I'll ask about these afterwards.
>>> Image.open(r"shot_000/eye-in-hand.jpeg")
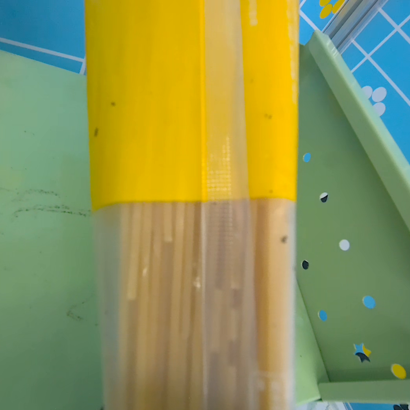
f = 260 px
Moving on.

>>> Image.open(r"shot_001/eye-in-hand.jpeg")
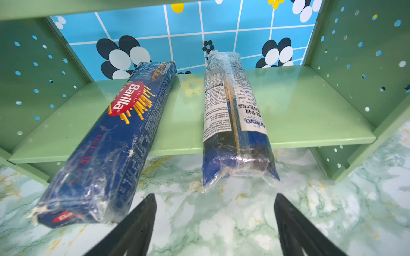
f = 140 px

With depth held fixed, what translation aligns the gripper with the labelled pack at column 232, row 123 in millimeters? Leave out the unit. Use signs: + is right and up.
(25, 11)
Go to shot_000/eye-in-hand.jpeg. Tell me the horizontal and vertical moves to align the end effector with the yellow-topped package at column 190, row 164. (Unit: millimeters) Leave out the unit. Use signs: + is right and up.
(0, 72)
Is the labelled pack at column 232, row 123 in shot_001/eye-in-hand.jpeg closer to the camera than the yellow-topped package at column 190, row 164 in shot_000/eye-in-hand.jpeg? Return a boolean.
False
